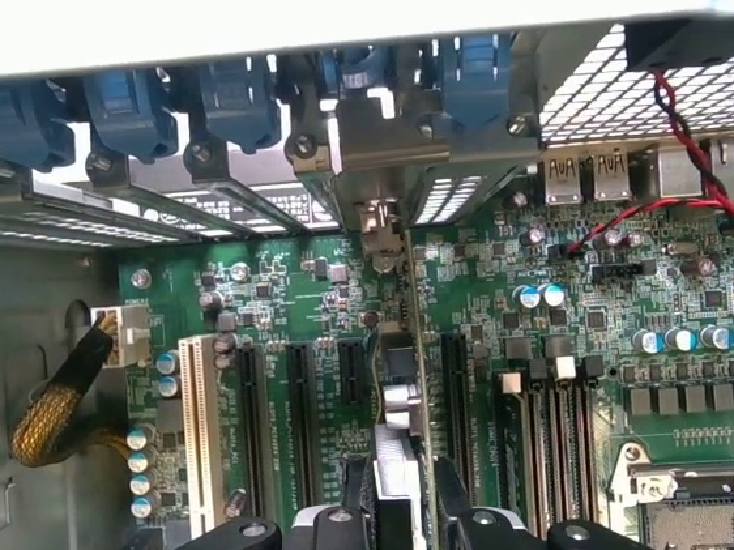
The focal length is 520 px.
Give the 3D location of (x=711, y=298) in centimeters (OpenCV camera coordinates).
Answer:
(13.6, 0.9, 20.3)

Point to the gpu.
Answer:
(396, 401)

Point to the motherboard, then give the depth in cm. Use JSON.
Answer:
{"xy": [269, 289], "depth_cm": 21.0}

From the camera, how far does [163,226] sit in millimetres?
168

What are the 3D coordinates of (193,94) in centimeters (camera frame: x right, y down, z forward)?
(-3.3, -3.4, 9.7)

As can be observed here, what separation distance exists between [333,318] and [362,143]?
0.120 meters

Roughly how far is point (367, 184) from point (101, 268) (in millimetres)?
146

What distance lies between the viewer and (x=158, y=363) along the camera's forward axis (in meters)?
0.205

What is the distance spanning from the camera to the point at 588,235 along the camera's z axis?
179 millimetres

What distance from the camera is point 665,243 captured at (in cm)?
20.4

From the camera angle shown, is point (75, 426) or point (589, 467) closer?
point (75, 426)

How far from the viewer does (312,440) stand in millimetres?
208

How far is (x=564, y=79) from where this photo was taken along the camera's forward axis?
11.6cm

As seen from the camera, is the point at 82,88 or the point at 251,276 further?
the point at 251,276

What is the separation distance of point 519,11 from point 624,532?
21.3 cm

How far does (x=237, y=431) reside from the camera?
211mm

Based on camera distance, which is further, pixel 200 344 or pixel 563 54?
pixel 200 344

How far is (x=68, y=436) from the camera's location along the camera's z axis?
0.550 feet
